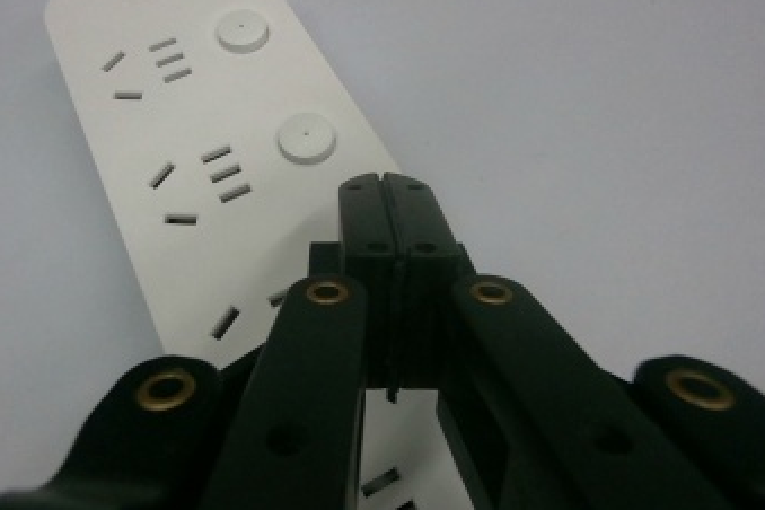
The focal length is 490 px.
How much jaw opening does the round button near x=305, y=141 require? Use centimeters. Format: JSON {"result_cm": 1.4}
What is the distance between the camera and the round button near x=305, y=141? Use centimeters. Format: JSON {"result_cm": 12.5}
